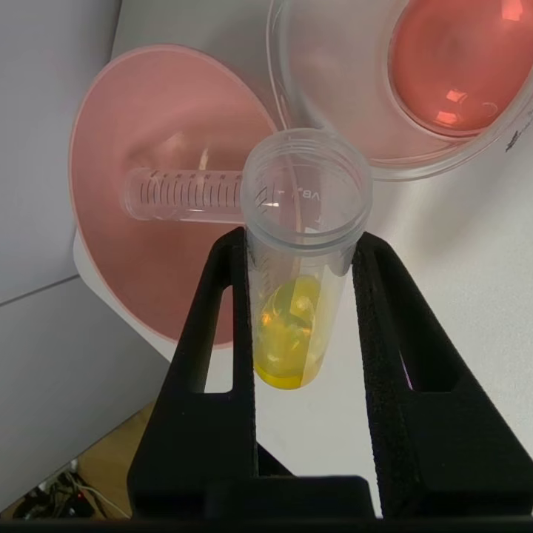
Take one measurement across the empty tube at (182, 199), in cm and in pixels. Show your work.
Actual size ~ 2.9 cm
Endpoints: (182, 221), (183, 169)
Size in pixels = sqrt((183 - 182)**2 + (221 - 169)**2) = 52 px
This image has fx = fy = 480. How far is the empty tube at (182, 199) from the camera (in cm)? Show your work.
Distance = focal length * actual size / size in pixels = 480 * 2.9 / 52 = 26.8 cm
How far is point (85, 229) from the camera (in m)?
0.279
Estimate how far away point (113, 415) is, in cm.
74.0
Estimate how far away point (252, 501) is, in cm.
6.1
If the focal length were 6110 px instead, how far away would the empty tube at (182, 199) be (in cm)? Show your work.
Distance = focal length * actual size / size in pixels = 6110 * 2.9 / 52 = 340.8 cm
